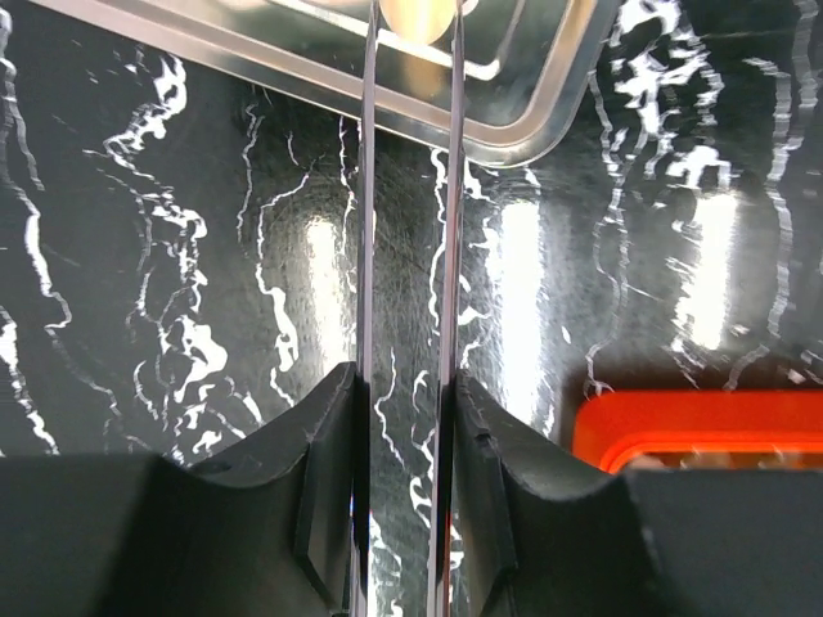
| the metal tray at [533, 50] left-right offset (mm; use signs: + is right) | 61 |
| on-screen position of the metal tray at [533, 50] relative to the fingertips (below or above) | above |
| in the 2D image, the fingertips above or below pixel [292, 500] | above |
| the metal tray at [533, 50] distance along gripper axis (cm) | 18.3 |
